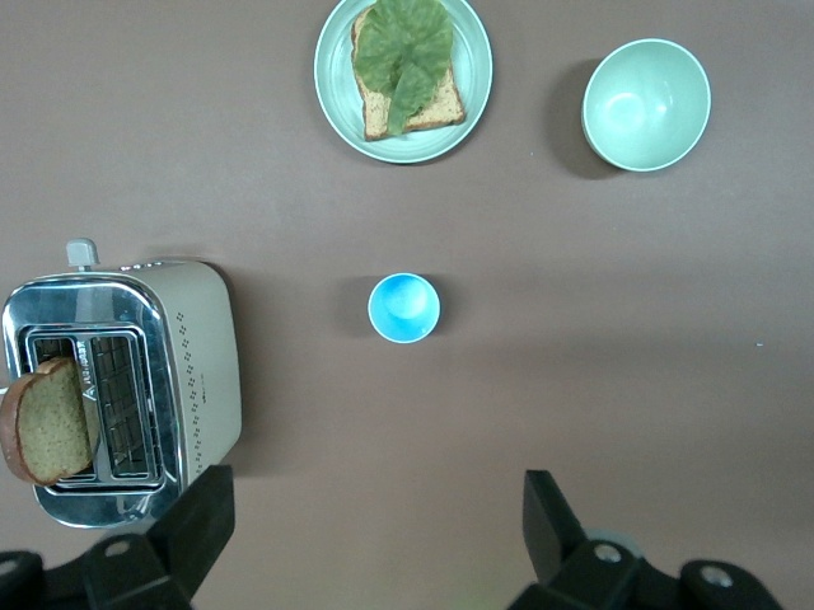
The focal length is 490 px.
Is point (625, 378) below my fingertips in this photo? No.
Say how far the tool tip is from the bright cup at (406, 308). My estimate: 0.446 meters.
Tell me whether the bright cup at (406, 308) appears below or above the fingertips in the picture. The bright cup at (406, 308) appears above the fingertips in the picture.
